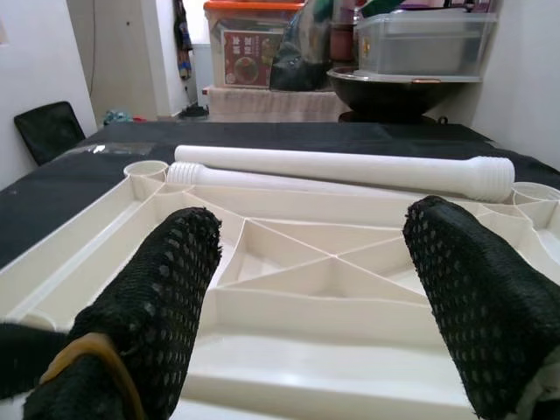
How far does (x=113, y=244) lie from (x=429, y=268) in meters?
0.28

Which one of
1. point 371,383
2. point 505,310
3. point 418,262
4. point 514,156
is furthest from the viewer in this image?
point 514,156

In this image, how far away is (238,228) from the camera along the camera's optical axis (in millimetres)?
331

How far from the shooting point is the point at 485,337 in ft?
0.21

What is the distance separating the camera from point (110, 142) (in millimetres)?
634

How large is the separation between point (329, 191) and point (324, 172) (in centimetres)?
2.5

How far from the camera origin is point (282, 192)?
37.7 centimetres

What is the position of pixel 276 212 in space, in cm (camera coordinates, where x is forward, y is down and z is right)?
(37.6, 0.5, -0.6)

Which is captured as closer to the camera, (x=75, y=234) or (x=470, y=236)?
(x=470, y=236)

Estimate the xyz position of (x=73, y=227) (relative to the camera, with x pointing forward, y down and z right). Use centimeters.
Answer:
(30.9, 1.7, -18.2)

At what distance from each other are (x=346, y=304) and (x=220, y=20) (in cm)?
111.8

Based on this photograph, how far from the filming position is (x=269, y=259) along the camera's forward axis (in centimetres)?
30.6

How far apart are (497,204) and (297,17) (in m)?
0.93

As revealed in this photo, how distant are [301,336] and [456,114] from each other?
83.0 cm

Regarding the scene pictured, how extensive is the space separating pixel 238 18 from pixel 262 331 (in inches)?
43.34

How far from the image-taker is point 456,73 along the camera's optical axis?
31.43 inches

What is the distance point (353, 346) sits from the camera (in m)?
0.22

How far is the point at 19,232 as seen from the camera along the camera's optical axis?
0.37 m

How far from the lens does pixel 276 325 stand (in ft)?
0.76

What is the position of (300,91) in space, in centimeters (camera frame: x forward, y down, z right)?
(115.7, -37.6, 6.0)

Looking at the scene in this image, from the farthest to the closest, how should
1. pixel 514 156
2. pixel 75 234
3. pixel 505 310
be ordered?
pixel 514 156 → pixel 75 234 → pixel 505 310

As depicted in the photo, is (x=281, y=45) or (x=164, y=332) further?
(x=281, y=45)

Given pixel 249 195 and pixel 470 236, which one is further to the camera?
pixel 249 195
